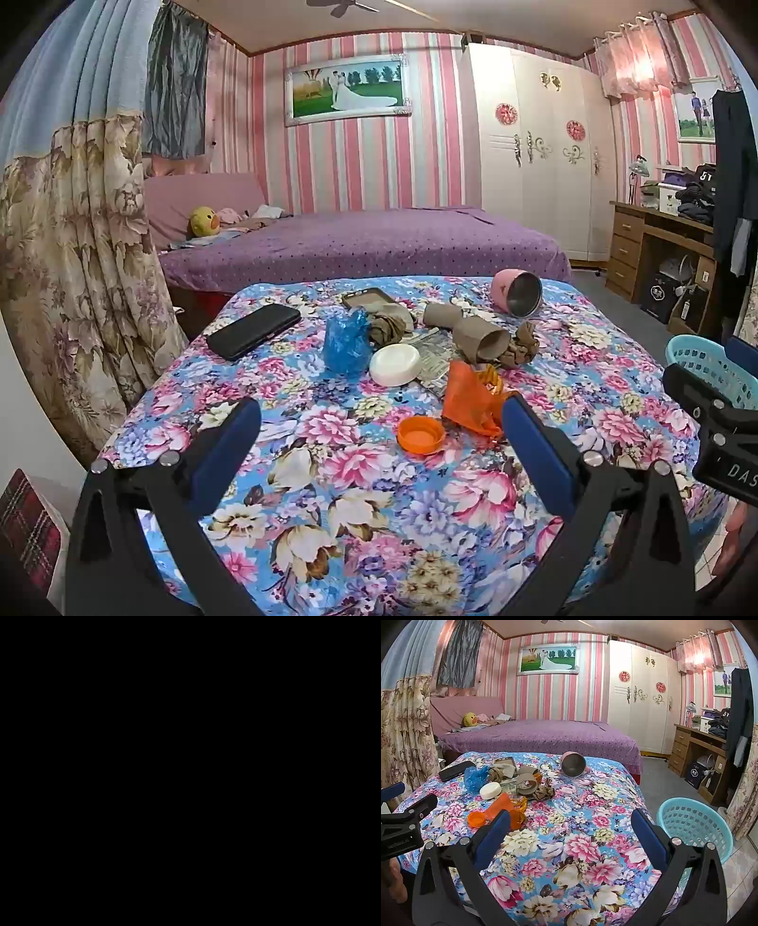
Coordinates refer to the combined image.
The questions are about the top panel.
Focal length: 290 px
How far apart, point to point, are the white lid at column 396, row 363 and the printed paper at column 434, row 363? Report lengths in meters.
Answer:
about 0.049 m
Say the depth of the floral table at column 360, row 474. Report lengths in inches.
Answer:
about 8.2 in
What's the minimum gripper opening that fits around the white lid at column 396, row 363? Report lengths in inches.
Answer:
about 2.4 in
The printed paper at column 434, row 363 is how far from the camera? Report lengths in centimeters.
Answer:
about 33.9 cm
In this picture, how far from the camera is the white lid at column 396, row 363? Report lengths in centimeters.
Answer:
about 32.1 cm
